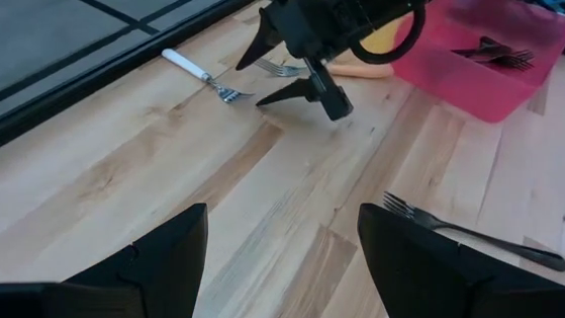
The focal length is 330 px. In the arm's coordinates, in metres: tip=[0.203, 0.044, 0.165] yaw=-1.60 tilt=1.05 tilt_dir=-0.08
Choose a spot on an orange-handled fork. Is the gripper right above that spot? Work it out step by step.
Orange-handled fork: at (362, 72)
Where the gripper would land: below the image
Error right in the image: about 0.160 m
Error up in the image: about 0.342 m
Image right, in the arm's axes = (cos(yaw), sin(yaw)) = (cos(-1.60), sin(-1.60)) = (-0.029, -1.000)
Image up, in the arm's axes = (-sin(yaw), cos(yaw)) = (1.000, -0.029)
Move = error right * image right + error up * image up = 0.160 * (-0.029, -1.000) + 0.342 * (1.000, -0.029) = (0.337, -0.170) m
Goal = tip + move = (0.203, 0.044) + (0.337, -0.170) = (0.540, -0.126) m
Distance to move = sqrt(0.337^2 + (-0.170)^2) = 0.377 m
Lined up (within 0.02 m)? 0.377 >= 0.02, so no
